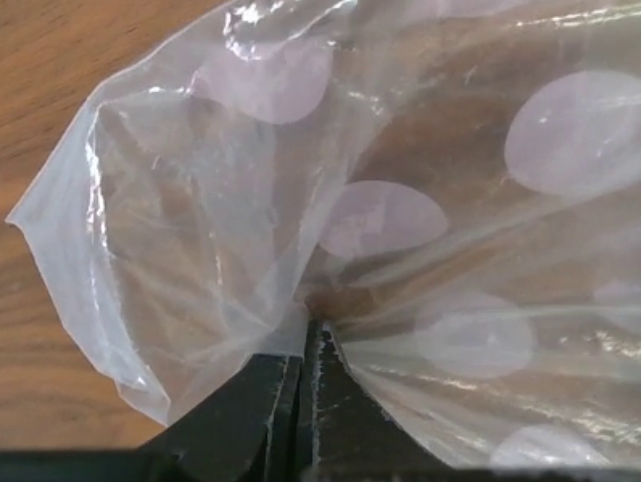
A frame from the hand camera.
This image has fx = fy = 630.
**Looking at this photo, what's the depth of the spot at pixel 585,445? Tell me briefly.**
The distance between the lens and the spot at pixel 585,445 is 5.3 in.

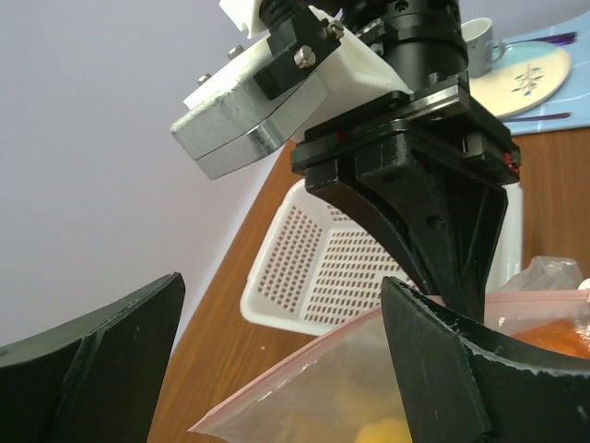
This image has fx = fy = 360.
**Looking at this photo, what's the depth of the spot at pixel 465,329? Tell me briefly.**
The distance between the lens and the spot at pixel 465,329 is 3.6 in.

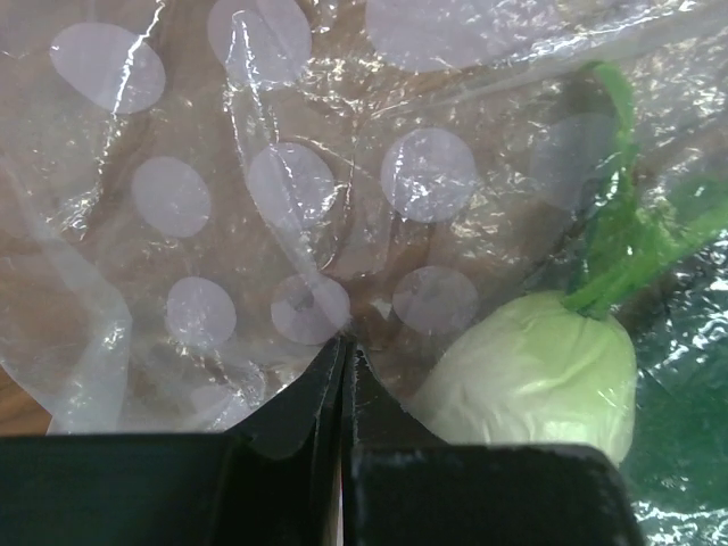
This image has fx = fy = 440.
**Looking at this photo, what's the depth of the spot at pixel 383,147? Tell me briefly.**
The distance between the lens and the spot at pixel 383,147 is 4.5 in.

